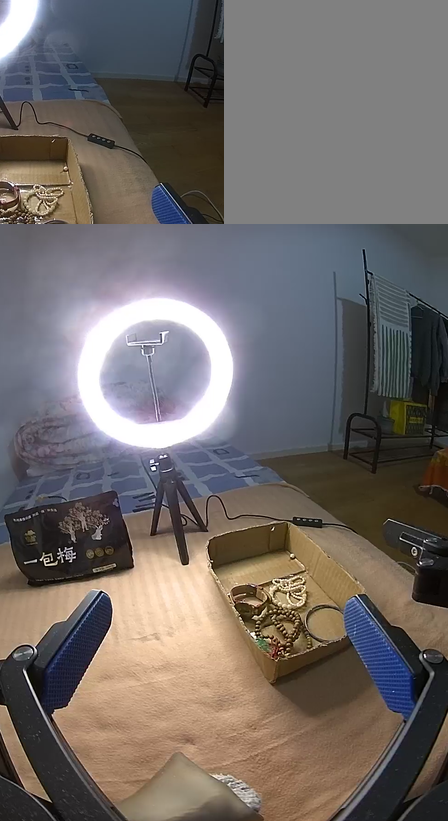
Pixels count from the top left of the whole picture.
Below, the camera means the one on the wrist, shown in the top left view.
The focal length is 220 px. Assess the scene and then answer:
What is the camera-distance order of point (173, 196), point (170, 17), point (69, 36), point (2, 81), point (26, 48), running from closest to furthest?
point (173, 196) < point (2, 81) < point (26, 48) < point (69, 36) < point (170, 17)

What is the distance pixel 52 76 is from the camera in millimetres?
969

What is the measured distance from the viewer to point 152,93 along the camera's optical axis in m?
1.863

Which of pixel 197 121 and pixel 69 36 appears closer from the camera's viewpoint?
pixel 197 121

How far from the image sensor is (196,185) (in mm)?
970

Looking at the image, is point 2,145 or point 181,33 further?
point 181,33

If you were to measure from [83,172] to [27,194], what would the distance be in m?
0.136

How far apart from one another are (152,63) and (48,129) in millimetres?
1698

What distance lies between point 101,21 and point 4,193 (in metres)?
1.651

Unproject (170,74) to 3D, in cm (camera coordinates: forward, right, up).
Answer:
(220.8, 61.6, 38.2)

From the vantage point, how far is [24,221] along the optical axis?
12.32 inches

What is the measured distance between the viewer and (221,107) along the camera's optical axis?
1879 millimetres

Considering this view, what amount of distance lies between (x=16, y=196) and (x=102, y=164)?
21.3cm

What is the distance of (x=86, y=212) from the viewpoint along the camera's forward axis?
314 mm

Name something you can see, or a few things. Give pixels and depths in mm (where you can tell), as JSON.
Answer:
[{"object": "wooden floor", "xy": [182, 125], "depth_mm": 1463}, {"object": "shallow cardboard box", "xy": [83, 201], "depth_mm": 336}, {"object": "white bead necklace", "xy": [44, 198]}, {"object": "watch", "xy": [5, 195], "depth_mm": 353}]

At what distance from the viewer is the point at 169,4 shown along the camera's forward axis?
1.831 metres

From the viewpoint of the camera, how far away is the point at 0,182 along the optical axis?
0.355 meters

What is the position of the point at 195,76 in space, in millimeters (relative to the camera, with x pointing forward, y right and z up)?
(2278, 935, 377)
